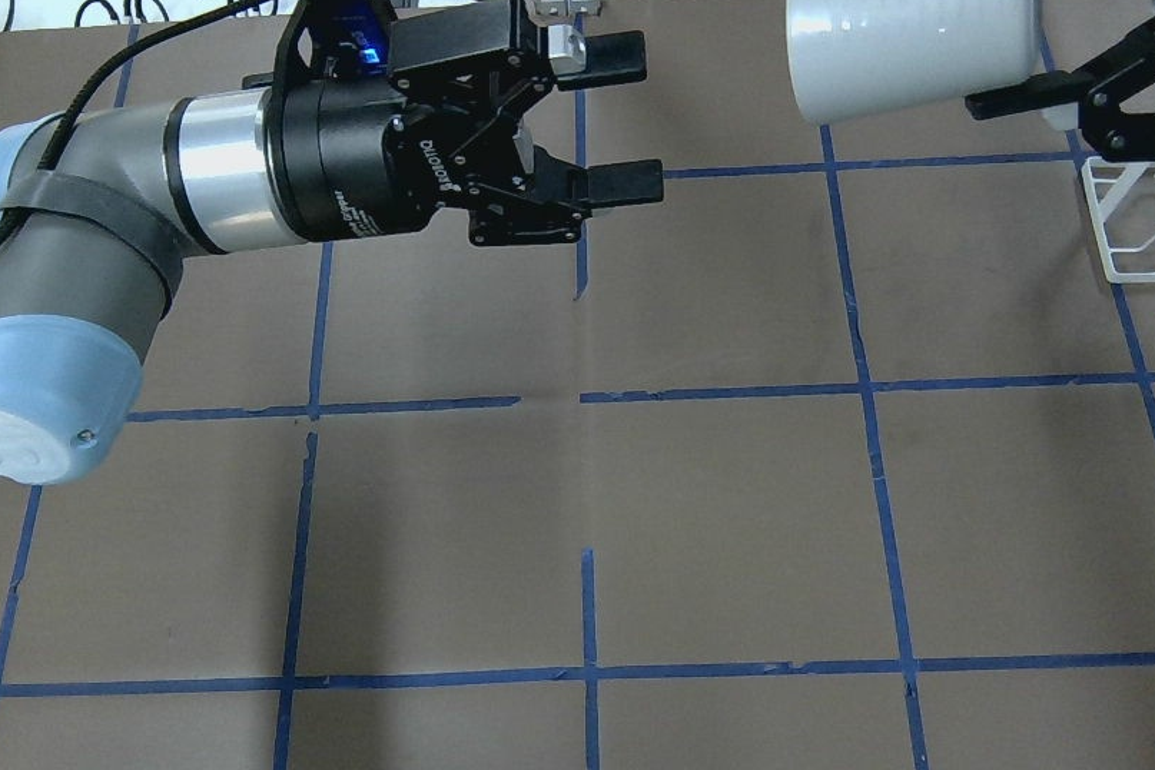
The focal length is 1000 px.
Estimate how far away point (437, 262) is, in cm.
95.1
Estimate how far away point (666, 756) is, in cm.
75.5
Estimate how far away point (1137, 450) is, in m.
0.836
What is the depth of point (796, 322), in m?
0.904
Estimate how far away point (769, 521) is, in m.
0.830
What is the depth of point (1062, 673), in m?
0.768
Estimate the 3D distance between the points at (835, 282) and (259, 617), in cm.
58.4
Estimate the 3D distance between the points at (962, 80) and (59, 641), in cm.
78.2
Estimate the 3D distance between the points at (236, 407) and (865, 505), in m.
0.556
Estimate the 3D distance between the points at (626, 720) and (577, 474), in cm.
20.6
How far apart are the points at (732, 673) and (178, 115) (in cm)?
55.8
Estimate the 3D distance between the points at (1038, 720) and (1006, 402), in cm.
26.5
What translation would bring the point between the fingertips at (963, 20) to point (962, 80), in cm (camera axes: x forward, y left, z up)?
-0.4, 0.2, -2.4
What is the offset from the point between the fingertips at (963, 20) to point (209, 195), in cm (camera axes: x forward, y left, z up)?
7.8, 31.5, -4.9
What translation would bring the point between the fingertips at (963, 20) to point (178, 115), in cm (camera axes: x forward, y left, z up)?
8.0, 33.0, -1.2
